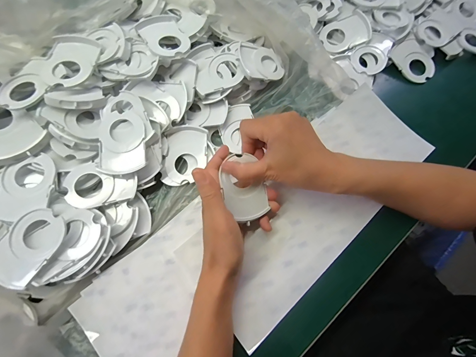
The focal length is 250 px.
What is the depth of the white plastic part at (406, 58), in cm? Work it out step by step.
Edge pixels: (397, 45), (425, 82)
Physical size ≈ 7.8 cm
Size in the image = √((425 - 397)² + (82 - 45)²) = 46 px
Distance from the camera = focal length × physical size / size in the image = 250 × 7.8 / 46 = 42.4 cm
